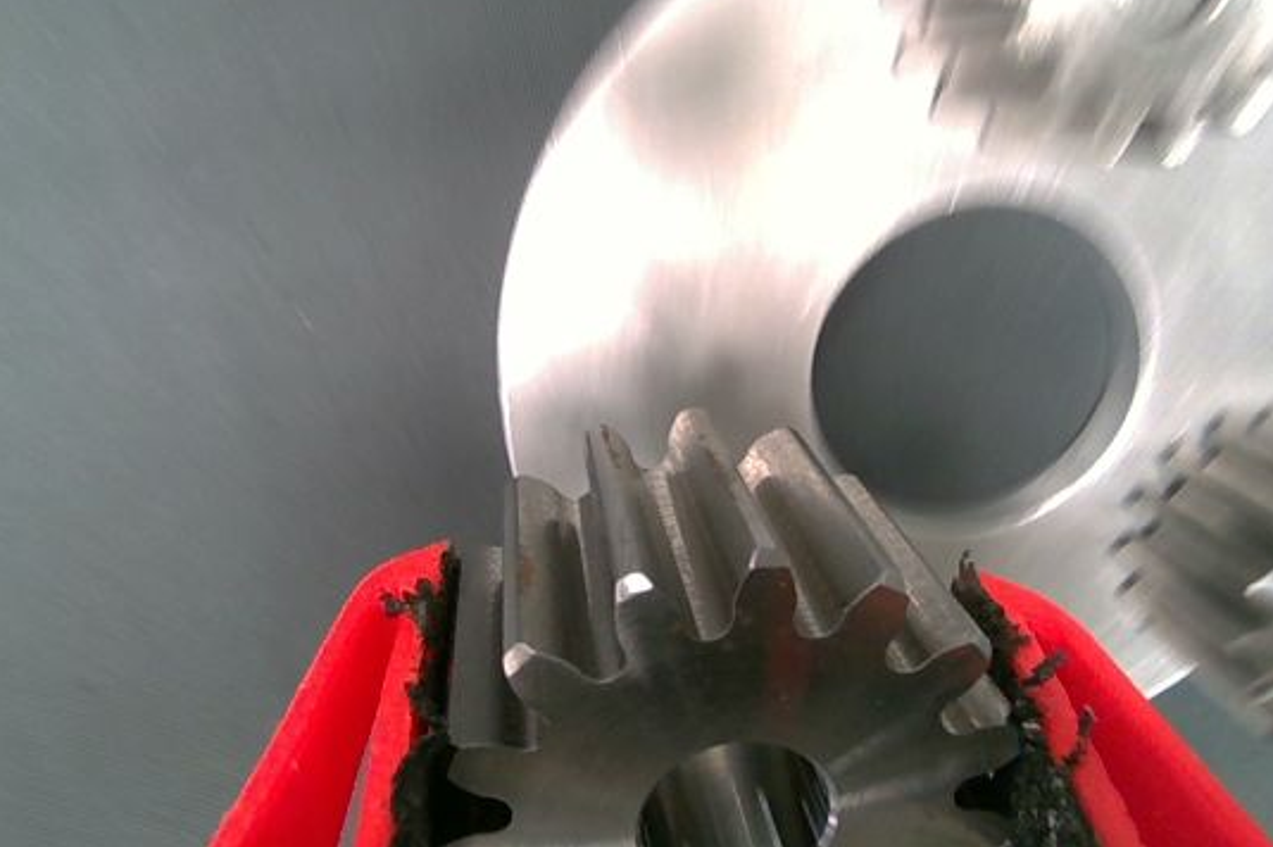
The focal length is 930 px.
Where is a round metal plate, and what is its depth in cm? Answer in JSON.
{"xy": [738, 151], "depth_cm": 12.3}
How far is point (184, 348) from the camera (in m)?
0.130
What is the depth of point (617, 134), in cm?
12.1
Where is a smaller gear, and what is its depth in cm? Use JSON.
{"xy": [1248, 555], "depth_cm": 12.9}
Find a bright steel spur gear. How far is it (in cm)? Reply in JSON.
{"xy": [729, 705], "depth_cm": 7.1}
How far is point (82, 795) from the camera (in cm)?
14.9
